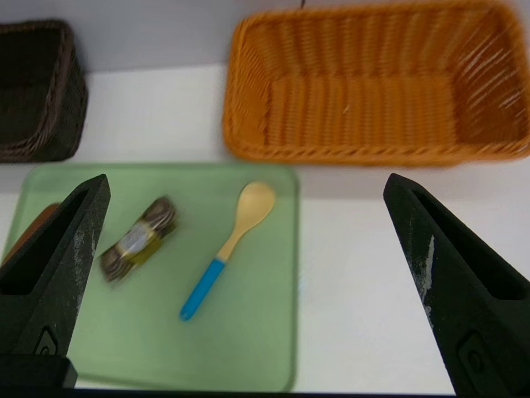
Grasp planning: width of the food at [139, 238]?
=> About 0.041 m.
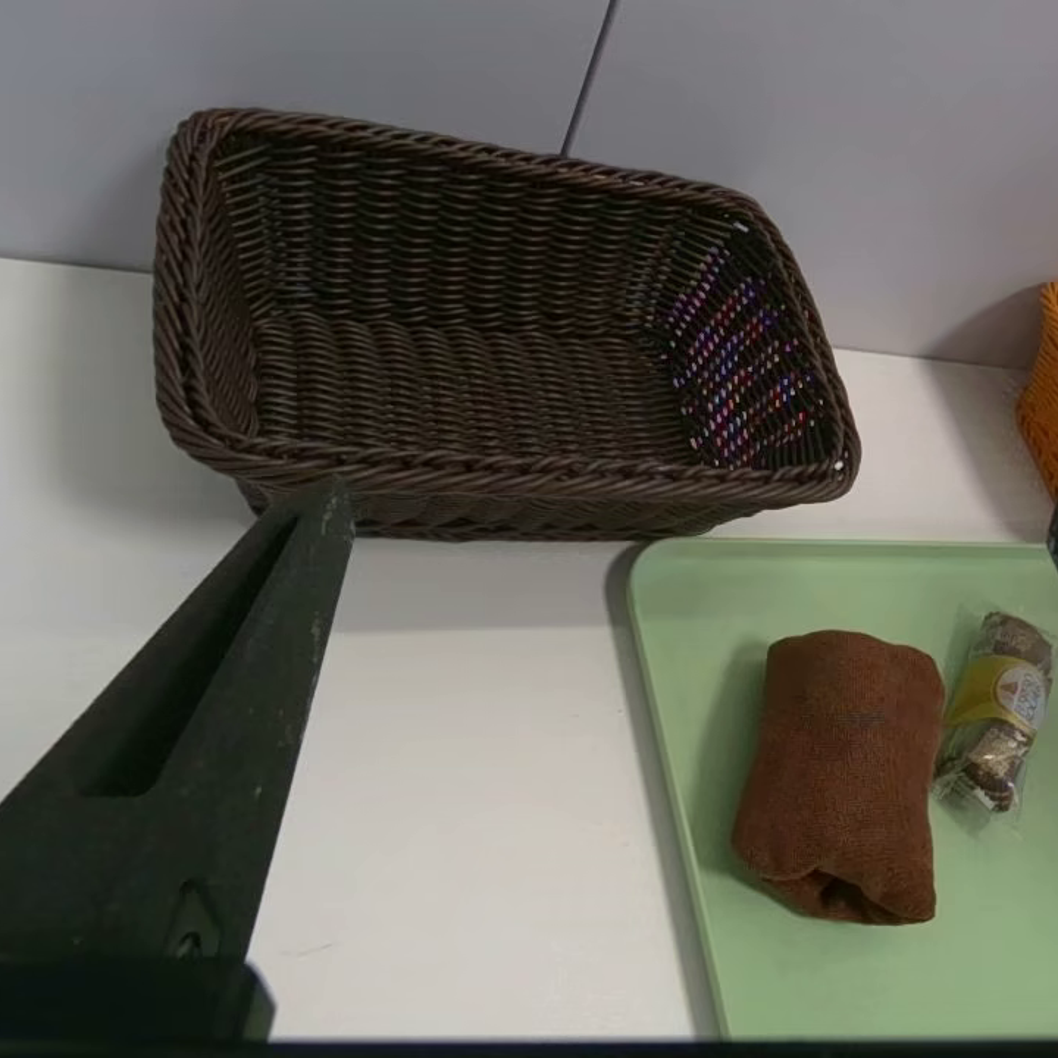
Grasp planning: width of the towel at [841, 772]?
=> About 0.078 m.
